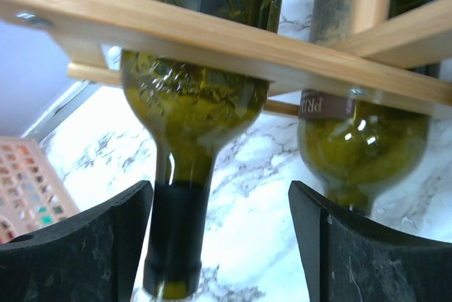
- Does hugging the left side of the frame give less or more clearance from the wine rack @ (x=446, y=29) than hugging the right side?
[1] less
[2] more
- [2] more
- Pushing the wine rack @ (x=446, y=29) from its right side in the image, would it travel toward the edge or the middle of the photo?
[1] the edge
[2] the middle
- [2] the middle
